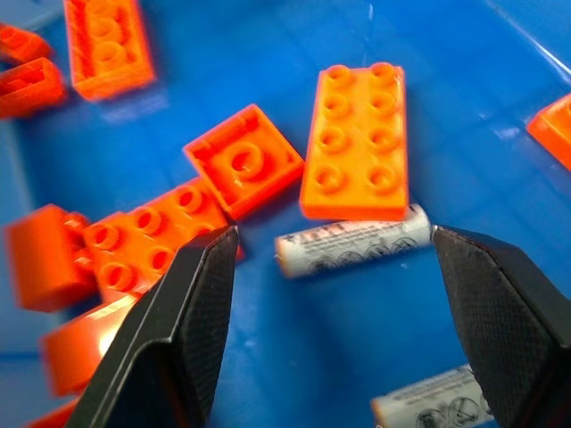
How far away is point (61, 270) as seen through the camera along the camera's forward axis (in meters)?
0.108

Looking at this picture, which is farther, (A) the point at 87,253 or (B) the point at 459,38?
(B) the point at 459,38

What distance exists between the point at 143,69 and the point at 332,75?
8.2 cm

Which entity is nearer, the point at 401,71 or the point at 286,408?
the point at 286,408

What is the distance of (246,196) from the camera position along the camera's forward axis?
115mm

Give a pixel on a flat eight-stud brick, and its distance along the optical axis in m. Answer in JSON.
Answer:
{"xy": [356, 139], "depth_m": 0.118}

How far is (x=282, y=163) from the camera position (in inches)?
4.75

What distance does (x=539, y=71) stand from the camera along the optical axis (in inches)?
5.48

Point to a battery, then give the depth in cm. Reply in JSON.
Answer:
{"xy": [352, 241], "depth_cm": 10.9}

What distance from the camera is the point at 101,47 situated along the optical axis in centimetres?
15.2

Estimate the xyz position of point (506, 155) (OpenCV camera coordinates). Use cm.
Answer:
(8.2, -2.1, 12.7)

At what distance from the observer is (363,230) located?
0.360ft

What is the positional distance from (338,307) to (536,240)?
0.070m

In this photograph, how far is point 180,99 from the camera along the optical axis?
15.2cm

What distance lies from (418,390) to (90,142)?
0.152 meters

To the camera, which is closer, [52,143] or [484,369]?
[484,369]

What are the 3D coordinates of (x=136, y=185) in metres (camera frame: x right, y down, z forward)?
(-0.056, -0.011, 0.137)

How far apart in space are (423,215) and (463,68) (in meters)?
0.075

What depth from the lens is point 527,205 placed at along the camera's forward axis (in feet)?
0.393
